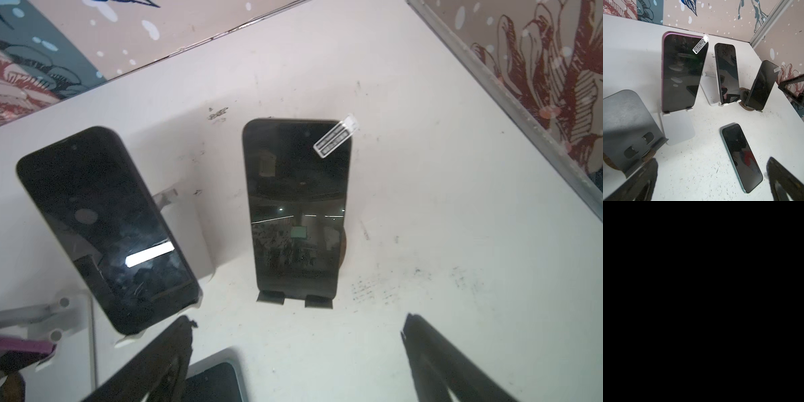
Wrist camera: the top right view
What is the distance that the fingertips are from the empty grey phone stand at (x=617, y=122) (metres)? 0.143 meters
